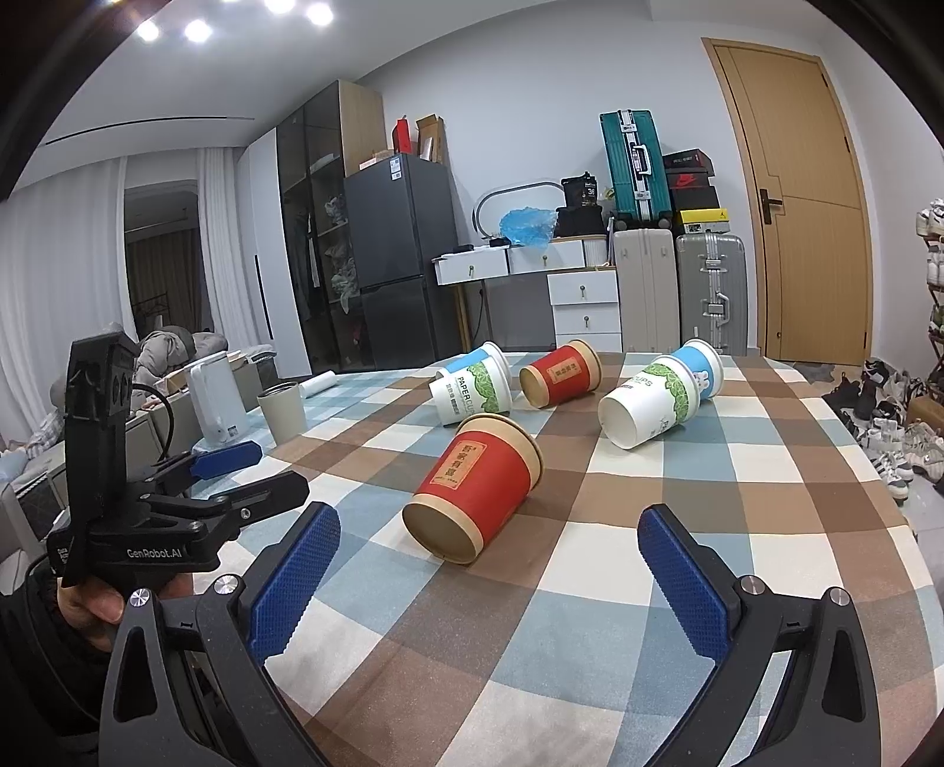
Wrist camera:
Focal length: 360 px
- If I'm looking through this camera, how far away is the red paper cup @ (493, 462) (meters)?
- 0.228 m
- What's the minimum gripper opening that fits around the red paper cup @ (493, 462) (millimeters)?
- 60 mm
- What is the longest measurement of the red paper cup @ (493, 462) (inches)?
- 4.0 in
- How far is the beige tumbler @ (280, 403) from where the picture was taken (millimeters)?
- 592 mm
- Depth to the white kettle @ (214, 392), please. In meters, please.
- 0.721 m
